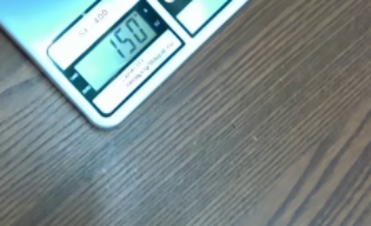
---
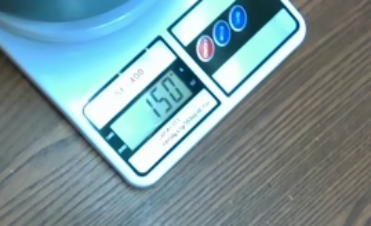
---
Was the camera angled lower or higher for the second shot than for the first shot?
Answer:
higher
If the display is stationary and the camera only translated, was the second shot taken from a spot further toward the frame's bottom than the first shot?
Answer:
no
